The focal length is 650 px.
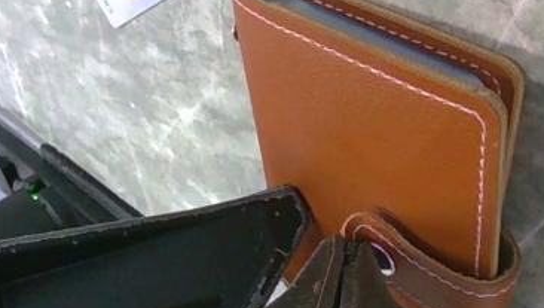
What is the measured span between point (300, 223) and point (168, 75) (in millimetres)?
85

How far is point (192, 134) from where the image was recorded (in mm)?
241

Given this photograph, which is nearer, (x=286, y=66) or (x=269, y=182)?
(x=286, y=66)

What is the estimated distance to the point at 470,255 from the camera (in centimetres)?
13.0

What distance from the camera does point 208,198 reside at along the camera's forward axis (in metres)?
0.263

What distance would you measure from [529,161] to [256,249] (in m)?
0.073

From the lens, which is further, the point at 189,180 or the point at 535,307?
the point at 189,180

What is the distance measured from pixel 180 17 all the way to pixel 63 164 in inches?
8.54

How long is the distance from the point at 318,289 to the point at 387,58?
0.148ft

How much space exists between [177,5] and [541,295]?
0.131 metres

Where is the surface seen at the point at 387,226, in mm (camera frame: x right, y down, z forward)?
(27, 17, 146)

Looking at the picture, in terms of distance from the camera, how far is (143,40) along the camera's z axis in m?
0.230

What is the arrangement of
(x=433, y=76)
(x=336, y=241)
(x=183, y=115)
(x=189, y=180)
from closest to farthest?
(x=433, y=76) < (x=336, y=241) < (x=183, y=115) < (x=189, y=180)

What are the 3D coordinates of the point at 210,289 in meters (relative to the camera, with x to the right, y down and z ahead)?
(-0.015, 0.033, 0.161)

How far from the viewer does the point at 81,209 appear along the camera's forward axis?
1.254 feet

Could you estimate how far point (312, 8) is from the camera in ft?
0.455

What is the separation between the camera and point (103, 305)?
0.154 metres

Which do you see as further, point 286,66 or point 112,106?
point 112,106

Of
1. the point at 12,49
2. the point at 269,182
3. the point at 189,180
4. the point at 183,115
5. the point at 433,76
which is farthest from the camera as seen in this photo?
the point at 12,49

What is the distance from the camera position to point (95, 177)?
36.9 cm

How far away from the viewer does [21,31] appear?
12.92 inches

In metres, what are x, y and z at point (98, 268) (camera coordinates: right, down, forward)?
(-0.039, 0.027, 0.157)

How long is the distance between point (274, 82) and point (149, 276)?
0.054m
